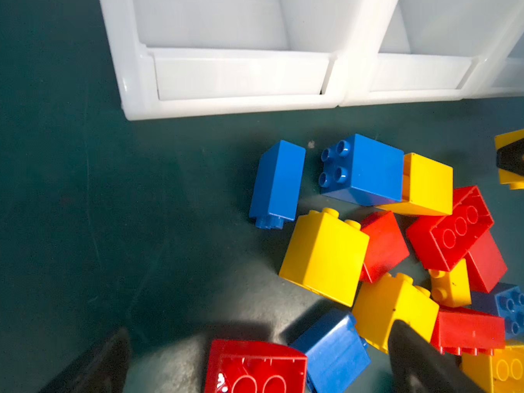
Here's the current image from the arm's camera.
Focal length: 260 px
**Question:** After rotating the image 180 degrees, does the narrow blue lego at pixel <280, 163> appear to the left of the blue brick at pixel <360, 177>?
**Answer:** No

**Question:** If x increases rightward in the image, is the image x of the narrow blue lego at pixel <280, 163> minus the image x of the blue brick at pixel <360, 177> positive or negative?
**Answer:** Negative

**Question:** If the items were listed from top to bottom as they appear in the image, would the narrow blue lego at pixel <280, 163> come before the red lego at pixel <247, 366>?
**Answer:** Yes

